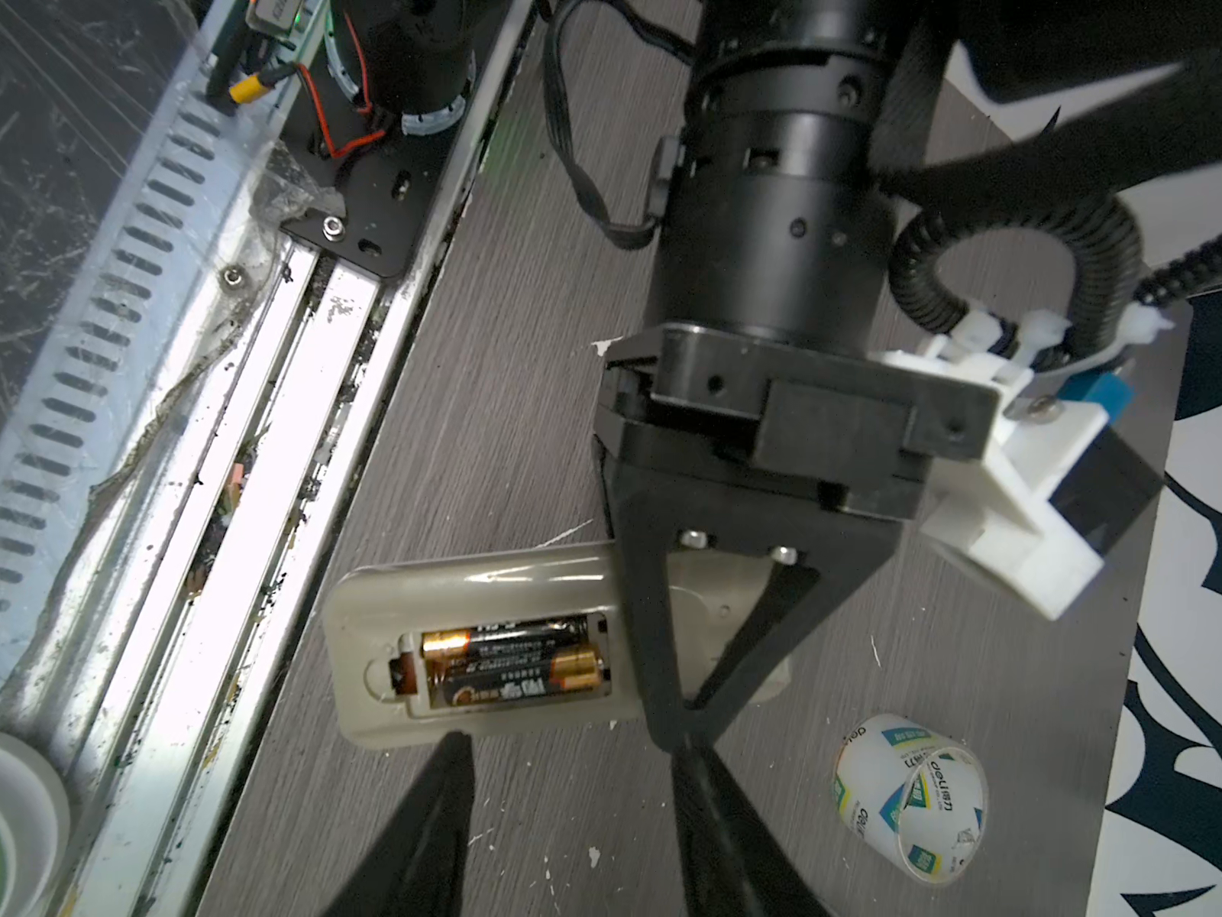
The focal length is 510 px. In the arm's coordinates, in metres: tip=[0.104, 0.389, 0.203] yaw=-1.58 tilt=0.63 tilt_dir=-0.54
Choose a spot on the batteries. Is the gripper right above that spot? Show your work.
Batteries: at (512, 659)
Going straight down, the gripper lands at: (509, 675)
Error right in the picture ≈ 0.000 m
Error up in the picture ≈ 0.003 m
Picture right, in the arm's axes = (cos(yaw), sin(yaw)) = (cos(-1.58), sin(-1.58)) = (-0.009, -1.000)
Picture up, in the arm's axes = (-sin(yaw), cos(yaw)) = (1.000, -0.009)
Move = error right × picture right + error up × picture up = 0.000 × (-0.009, -1.000) + 0.003 × (1.000, -0.009) = (0.003, 0.000) m
New position = tip + move = (0.104, 0.389) + (0.003, 0.000) = (0.107, 0.389) m
Distance to move = √(0.003² + 0.000²) = 0.003 m
Lined up (within 0.02 m)? 0.003 < 0.02, so yes
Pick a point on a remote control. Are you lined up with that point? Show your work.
Remote control: at (385, 634)
Going straight down, the gripper lands at: (509, 675)
Error right in the picture ≈ -0.032 m
Error up in the picture ≈ 0.011 m
Picture right, in the arm's axes = (cos(yaw), sin(yaw)) = (cos(-1.58), sin(-1.58)) = (-0.009, -1.000)
Picture up, in the arm's axes = (-sin(yaw), cos(yaw)) = (1.000, -0.009)
Move = error right × picture right + error up × picture up = -0.032 × (-0.009, -1.000) + 0.011 × (1.000, -0.009) = (0.011, 0.032) m
New position = tip + move = (0.104, 0.389) + (0.011, 0.032) = (0.115, 0.421) m
Distance to move = √(0.011² + 0.032²) = 0.034 m
Lined up (within 0.02 m)? 0.034 ≥ 0.02, so no
